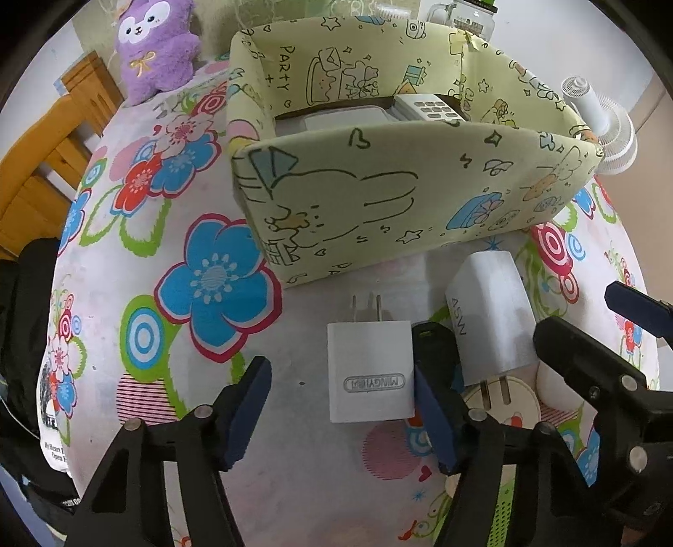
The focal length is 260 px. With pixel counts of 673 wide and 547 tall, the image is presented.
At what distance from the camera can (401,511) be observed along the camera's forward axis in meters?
0.11

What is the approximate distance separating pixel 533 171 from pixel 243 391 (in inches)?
5.75

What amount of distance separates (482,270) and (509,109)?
146mm

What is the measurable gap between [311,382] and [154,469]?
0.09 m

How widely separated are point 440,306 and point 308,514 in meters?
0.14

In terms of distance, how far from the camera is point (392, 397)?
105mm

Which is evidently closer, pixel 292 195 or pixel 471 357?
pixel 292 195

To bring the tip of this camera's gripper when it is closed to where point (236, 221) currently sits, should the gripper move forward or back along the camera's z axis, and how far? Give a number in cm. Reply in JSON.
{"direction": "forward", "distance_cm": 2.5}

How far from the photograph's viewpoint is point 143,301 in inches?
5.43

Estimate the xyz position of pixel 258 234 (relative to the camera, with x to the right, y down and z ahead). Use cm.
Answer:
(-2.9, -2.1, 8.9)

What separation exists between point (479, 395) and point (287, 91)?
0.24 metres

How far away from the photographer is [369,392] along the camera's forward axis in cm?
10.6

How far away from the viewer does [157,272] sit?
5.67 inches

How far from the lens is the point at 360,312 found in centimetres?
14.0

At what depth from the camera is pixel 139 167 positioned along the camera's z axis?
0.17 metres

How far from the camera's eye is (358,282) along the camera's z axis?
5.70 inches

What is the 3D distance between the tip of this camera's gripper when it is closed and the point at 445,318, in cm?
6.6

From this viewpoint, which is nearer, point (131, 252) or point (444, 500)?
point (444, 500)

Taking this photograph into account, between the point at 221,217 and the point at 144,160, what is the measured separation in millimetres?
144

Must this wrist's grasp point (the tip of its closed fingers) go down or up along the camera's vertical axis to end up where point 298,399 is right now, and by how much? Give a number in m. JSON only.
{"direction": "down", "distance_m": 0.021}

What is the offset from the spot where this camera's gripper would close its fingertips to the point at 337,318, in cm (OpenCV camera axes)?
(-0.1, -2.2, 0.8)

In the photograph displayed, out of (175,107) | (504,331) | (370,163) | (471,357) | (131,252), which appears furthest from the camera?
(175,107)

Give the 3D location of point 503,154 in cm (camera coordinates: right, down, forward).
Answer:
(5.6, -4.7, 6.5)

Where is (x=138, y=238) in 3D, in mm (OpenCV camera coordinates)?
(-155, -42, 151)

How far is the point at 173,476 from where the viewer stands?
0.11 metres

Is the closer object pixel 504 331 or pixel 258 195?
pixel 258 195

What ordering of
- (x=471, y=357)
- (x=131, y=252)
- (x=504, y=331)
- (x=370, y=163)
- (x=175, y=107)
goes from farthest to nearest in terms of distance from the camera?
1. (x=175, y=107)
2. (x=131, y=252)
3. (x=471, y=357)
4. (x=504, y=331)
5. (x=370, y=163)
